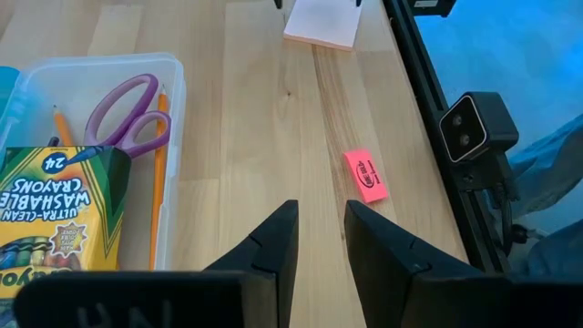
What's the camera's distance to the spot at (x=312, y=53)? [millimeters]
313 mm

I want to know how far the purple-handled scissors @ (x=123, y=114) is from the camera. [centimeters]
27 cm

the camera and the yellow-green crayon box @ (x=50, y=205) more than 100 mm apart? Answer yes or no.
yes

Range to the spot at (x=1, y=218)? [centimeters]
18 cm

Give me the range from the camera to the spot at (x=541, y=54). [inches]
54 in

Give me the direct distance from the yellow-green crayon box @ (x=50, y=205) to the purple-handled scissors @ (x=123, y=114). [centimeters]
11 cm

